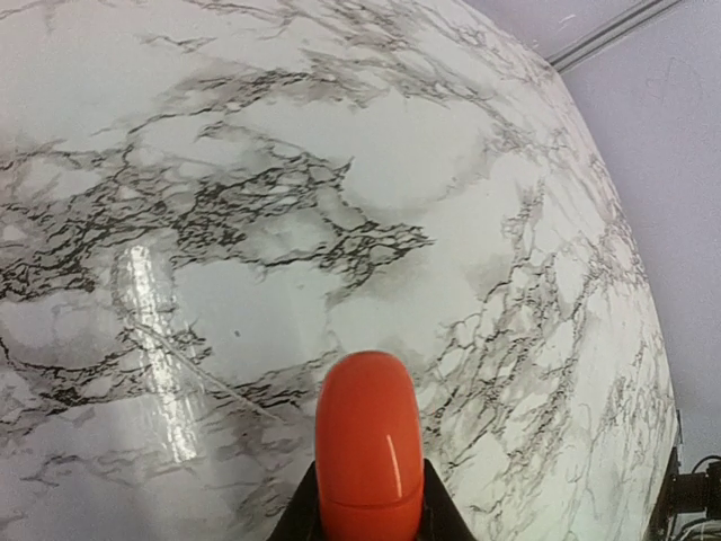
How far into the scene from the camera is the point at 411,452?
6.5cm

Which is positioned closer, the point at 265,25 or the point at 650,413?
the point at 265,25

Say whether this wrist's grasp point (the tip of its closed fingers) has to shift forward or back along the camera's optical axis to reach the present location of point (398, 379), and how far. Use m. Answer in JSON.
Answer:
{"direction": "back", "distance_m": 0.021}

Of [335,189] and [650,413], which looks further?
[650,413]

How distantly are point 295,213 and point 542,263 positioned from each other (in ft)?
0.651

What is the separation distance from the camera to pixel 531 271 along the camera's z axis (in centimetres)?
24.8

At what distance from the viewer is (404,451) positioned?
0.210 feet

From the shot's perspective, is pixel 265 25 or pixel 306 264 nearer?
pixel 306 264

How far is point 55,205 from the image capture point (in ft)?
0.297

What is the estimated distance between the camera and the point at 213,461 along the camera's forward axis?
0.100m

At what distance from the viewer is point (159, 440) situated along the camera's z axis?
0.093 meters

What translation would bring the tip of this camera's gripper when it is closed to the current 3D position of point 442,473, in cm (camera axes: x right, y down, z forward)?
(3.2, 3.3, 5.8)

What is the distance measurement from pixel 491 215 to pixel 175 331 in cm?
20.0

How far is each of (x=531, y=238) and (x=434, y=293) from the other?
129 mm

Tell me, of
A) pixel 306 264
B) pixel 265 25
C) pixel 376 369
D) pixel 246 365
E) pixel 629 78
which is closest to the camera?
pixel 376 369

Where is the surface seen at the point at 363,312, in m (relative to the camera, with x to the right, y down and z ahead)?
(-0.002, 0.014, 0.151)

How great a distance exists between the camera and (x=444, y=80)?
0.860 feet

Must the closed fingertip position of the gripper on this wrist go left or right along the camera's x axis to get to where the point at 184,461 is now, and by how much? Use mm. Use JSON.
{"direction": "left", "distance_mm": 55}

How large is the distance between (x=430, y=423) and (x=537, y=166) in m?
0.271

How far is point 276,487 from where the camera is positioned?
0.358 feet

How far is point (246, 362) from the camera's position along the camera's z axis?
0.385 ft

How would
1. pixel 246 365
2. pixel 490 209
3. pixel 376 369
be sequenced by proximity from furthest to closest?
pixel 490 209, pixel 246 365, pixel 376 369

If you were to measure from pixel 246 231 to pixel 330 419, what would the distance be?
0.086 meters

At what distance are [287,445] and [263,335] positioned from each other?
0.038 m

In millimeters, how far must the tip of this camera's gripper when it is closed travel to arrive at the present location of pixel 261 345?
56

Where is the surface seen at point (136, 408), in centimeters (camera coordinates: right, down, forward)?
(-6.7, 3.8, 9.2)

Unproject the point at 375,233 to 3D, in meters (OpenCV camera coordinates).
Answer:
(0.004, -0.020, 0.169)
